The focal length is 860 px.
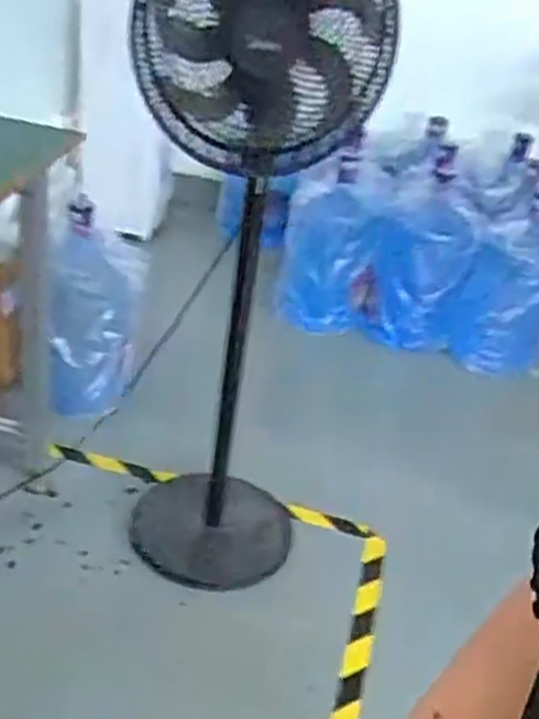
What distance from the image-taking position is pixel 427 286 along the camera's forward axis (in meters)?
2.364

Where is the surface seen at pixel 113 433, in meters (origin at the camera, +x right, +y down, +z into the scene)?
(-0.379, 0.179, 2.075)

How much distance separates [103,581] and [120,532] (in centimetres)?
13.2

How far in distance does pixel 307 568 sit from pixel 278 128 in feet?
2.838

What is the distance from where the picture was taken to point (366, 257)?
7.903 ft

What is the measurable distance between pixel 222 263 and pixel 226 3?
84.1 cm

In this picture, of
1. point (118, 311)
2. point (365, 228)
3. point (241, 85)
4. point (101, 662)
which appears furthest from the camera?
point (365, 228)

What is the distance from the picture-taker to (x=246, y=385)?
8.181 ft

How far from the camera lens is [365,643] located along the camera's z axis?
1576mm

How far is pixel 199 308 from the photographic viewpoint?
77.86 inches

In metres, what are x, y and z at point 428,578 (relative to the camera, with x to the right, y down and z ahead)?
(0.506, 0.698, 2.732)

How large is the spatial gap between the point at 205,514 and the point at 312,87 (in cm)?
85.6

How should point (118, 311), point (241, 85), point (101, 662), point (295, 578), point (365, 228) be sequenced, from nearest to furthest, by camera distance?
1. point (241, 85)
2. point (101, 662)
3. point (295, 578)
4. point (118, 311)
5. point (365, 228)

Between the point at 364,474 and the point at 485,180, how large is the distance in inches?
34.82

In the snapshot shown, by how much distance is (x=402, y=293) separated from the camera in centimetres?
238.7

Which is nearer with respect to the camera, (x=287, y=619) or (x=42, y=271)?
(x=287, y=619)

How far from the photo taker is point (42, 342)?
1925 millimetres

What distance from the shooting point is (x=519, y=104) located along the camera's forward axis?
2652 mm

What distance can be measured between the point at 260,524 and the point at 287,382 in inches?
33.11

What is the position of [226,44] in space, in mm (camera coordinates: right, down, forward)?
(-59, -395, 1176)

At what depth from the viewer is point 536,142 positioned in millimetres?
2677

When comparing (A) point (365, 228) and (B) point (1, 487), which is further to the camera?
(A) point (365, 228)

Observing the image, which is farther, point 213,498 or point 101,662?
point 213,498
